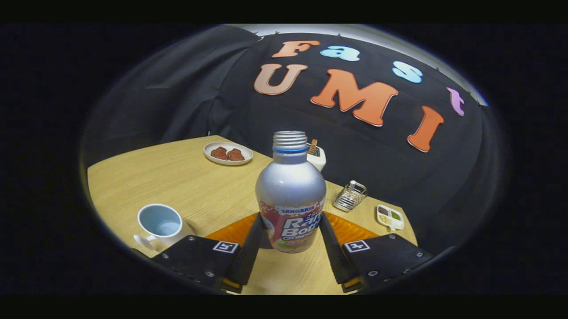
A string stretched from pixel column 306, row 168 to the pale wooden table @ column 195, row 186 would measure thirty-six centimetres.
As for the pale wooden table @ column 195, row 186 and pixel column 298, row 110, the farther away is pixel column 298, row 110.
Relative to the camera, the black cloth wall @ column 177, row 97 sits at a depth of fifty-seven centimetres.
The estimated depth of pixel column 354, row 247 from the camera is seven centimetres.
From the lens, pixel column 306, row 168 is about eleven centimetres away.
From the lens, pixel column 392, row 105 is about fifty-two centimetres away.
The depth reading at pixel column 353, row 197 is forty-three centimetres.
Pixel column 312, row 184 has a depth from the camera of eleven centimetres.
